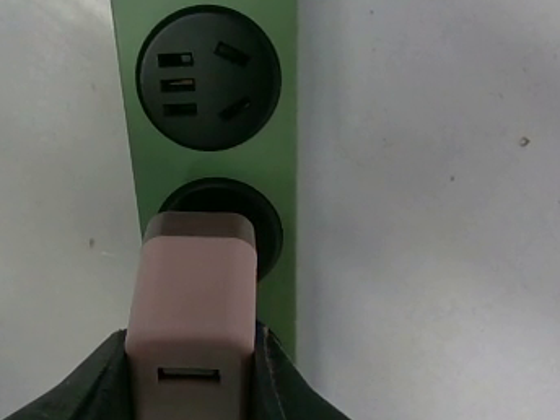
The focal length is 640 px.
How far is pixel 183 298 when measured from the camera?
0.130m

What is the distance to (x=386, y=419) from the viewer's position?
251 mm

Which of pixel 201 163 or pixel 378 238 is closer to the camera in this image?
pixel 201 163

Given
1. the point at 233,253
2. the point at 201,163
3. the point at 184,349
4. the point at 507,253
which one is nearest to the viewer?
the point at 184,349

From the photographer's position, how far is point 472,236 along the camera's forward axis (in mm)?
216

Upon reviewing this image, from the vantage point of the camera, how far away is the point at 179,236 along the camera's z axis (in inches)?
5.75

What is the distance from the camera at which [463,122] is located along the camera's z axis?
199 mm

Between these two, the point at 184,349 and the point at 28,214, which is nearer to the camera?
the point at 184,349

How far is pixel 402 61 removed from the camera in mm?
191

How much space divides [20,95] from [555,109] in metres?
0.161

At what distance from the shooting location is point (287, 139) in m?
0.171

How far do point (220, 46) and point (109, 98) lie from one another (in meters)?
0.054

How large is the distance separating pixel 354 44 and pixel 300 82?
0.060 ft

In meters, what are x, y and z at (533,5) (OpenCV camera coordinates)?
(0.068, -0.055, 0.185)

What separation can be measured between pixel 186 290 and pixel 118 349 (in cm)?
1.9

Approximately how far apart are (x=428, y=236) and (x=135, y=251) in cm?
9.9

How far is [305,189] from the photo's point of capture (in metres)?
0.208

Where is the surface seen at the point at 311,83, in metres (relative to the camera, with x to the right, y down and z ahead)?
(0.009, -0.037, 0.194)

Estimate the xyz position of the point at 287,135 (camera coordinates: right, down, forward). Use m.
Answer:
(0.001, -0.019, 0.170)

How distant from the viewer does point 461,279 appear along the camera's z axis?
0.732 feet

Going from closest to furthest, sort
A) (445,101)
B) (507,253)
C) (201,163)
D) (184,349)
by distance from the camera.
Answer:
(184,349)
(201,163)
(445,101)
(507,253)

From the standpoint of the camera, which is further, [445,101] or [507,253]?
[507,253]

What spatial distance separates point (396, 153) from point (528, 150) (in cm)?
3.9
